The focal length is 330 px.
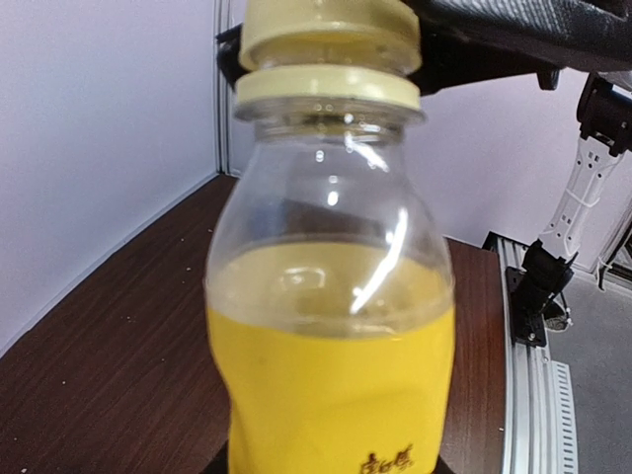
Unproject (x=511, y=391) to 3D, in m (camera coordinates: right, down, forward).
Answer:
(0.271, 0.209, 0.400)

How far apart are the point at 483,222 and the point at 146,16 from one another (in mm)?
829

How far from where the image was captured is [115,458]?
275 mm

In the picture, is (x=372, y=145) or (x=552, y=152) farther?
(x=552, y=152)

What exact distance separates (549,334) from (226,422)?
1.769 ft

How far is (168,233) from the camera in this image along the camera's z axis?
605 mm

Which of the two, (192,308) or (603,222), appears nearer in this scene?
(192,308)

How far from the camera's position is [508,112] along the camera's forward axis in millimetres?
560

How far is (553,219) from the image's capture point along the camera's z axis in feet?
1.403

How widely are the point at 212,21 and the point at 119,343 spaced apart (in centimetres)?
69.0

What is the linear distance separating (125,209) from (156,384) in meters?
0.376

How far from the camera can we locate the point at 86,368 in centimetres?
35.5

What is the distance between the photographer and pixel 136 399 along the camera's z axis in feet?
1.118

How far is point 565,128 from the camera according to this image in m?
0.533

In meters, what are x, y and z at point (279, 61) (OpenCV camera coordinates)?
(-0.008, -0.034, 0.055)

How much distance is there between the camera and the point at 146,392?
352 mm

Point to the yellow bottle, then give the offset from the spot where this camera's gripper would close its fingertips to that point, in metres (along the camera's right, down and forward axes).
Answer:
(326,395), offset (-0.001, -0.032, -0.048)

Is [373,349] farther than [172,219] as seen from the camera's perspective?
No
